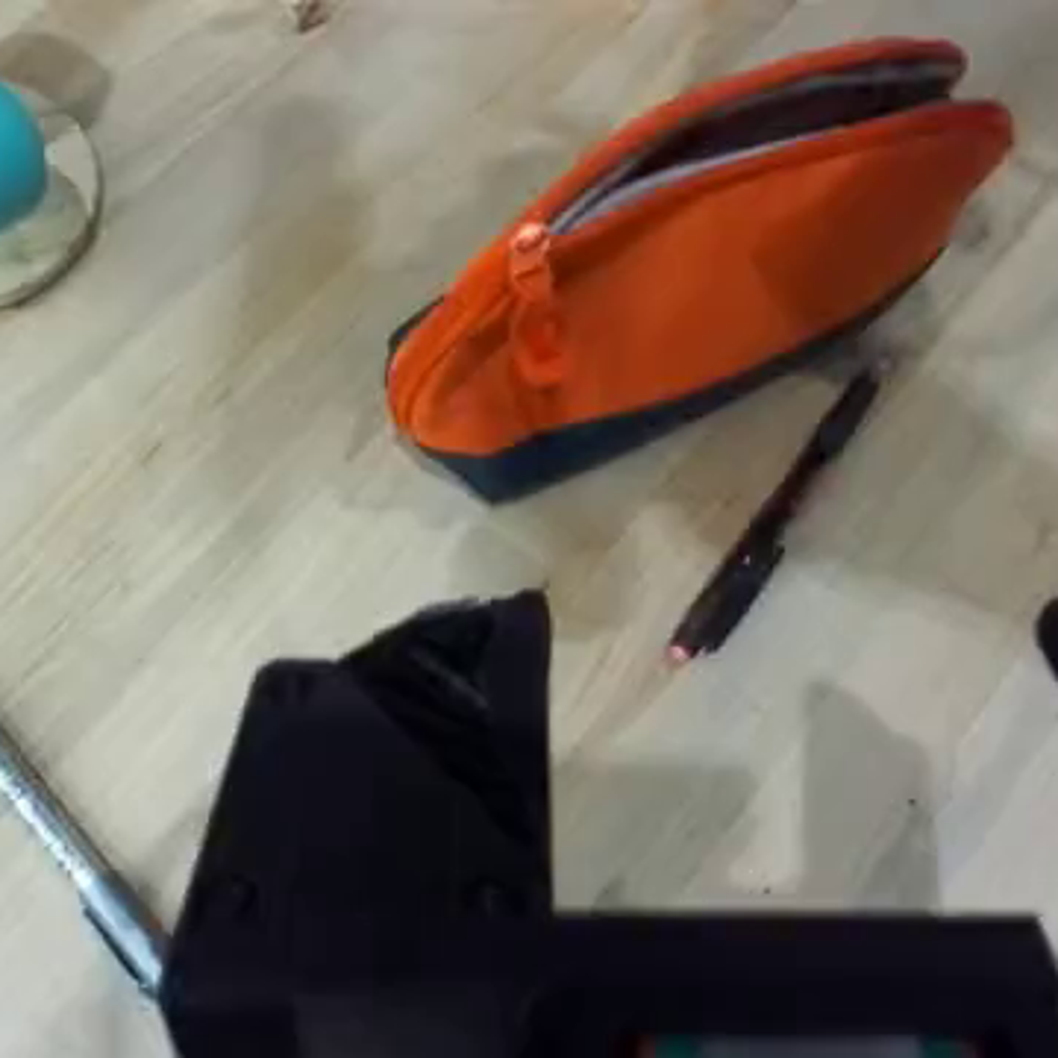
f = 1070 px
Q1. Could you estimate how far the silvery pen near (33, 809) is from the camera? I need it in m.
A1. 0.337

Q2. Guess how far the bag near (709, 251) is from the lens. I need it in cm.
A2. 33.0

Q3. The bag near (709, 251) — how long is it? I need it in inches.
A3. 8.6

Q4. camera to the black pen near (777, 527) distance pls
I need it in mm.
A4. 383

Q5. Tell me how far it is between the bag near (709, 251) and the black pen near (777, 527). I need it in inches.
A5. 4.1

